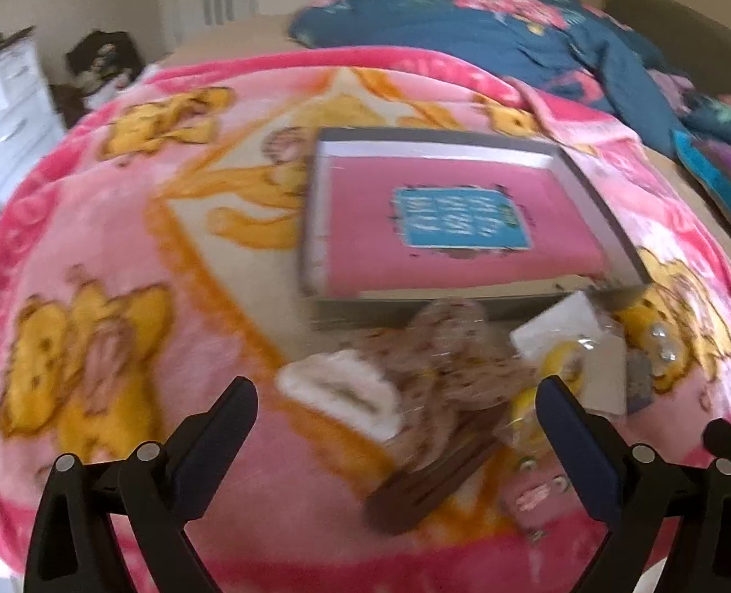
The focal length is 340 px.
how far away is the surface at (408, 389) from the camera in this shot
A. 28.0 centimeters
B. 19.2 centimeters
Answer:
B
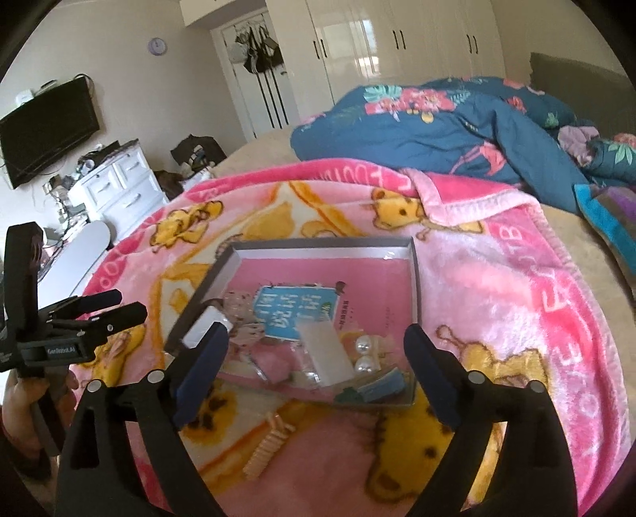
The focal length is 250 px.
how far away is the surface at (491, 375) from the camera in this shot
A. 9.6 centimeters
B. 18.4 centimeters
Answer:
B
